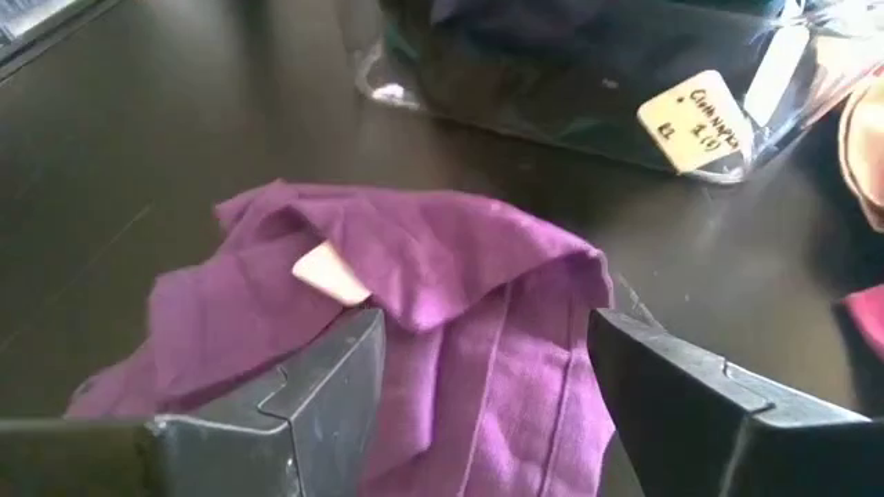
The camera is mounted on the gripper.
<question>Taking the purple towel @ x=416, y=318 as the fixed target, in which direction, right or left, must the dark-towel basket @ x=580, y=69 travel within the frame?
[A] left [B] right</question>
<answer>A</answer>
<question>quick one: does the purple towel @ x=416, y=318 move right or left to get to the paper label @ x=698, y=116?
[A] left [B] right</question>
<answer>B</answer>
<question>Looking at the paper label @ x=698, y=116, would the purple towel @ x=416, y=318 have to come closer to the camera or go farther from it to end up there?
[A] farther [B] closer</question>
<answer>A</answer>
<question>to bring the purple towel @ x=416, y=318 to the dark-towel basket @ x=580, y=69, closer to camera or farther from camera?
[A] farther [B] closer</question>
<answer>A</answer>
